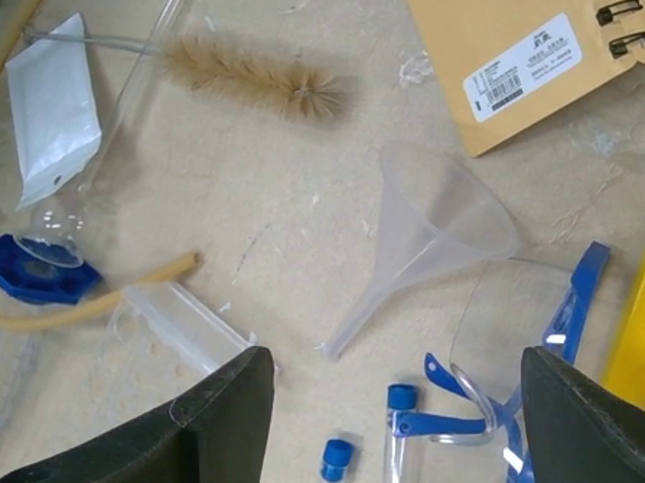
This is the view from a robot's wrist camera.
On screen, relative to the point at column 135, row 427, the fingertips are higher.
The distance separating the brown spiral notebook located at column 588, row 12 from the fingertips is 0.153 meters.
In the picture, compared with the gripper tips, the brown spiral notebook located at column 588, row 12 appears higher.
